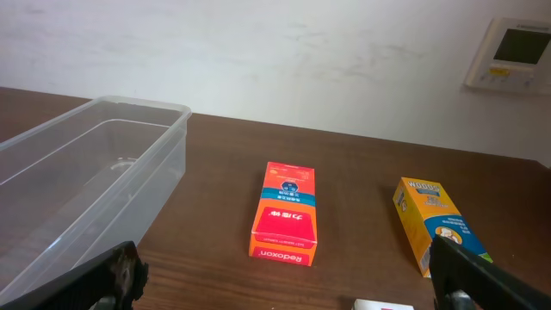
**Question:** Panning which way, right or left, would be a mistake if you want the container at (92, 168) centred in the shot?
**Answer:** Right

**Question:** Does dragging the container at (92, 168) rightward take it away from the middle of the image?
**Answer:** No

